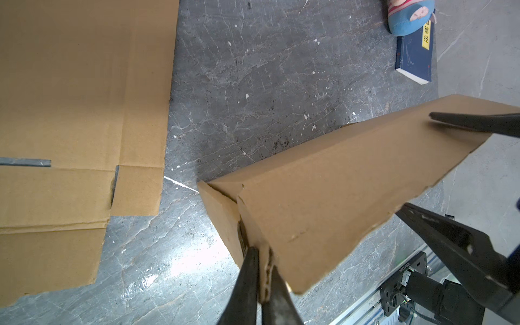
Measured from the fingertips, the cardboard located at (87, 55) is 24 centimetres away.
